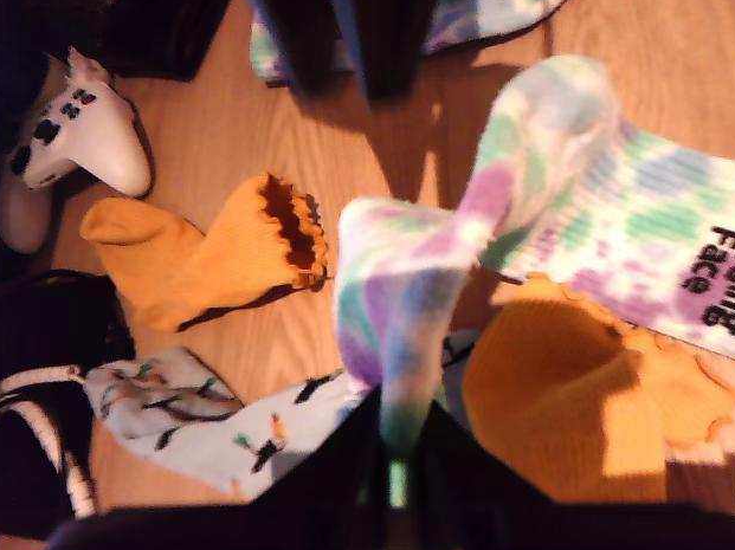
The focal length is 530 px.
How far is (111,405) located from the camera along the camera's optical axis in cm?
26.7

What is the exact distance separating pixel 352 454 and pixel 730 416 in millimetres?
171

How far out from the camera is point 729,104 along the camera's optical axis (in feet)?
0.745

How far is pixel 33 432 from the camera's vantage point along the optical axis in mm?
375

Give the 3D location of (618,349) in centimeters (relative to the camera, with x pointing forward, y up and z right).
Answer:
(20.2, -2.8, 9.5)

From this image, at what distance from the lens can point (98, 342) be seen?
0.380m

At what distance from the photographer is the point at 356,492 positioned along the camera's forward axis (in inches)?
3.31

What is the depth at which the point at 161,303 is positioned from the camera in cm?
32.6

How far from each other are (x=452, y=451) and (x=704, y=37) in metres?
0.243

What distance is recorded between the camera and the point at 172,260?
14.21 inches

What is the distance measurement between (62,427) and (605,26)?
1.324 feet

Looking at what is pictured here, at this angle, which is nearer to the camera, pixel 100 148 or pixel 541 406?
pixel 541 406

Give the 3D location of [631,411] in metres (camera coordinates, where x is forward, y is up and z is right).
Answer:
(0.175, -0.045, 0.087)

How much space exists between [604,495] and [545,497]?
124 mm

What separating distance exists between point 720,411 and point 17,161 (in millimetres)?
486

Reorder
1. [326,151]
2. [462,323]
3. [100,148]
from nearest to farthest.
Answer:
[462,323] < [326,151] < [100,148]

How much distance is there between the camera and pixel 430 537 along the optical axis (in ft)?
0.324

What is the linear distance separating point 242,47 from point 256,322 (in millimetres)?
214

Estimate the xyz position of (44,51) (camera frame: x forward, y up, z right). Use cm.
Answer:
(46.5, 19.0, -27.4)

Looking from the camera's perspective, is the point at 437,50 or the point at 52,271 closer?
the point at 437,50

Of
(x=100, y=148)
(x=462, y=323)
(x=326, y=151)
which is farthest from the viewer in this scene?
(x=100, y=148)

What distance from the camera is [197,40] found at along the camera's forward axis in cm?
41.7

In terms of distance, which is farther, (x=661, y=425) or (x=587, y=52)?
(x=587, y=52)
